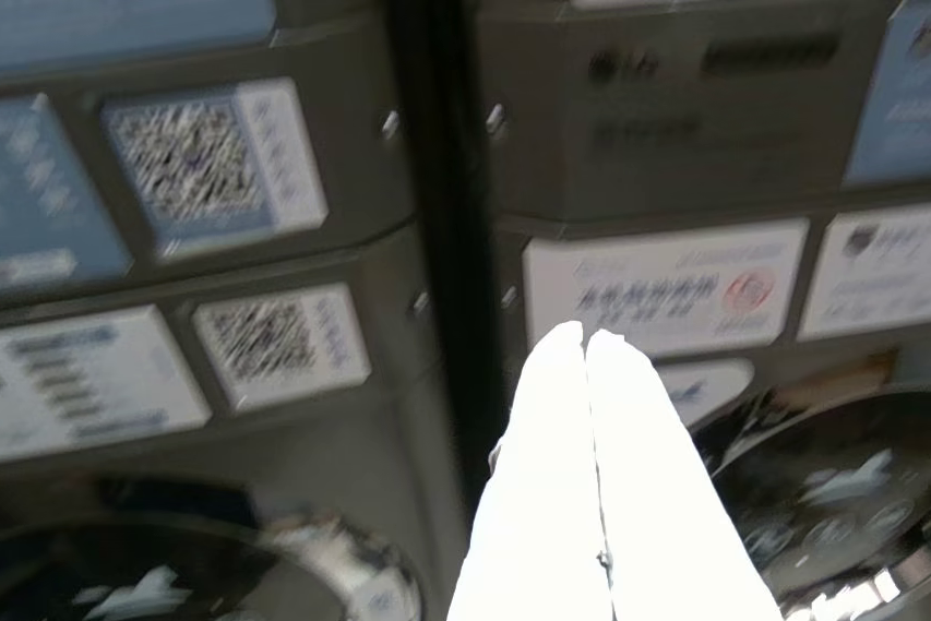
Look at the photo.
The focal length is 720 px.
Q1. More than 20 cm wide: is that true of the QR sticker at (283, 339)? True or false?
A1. false

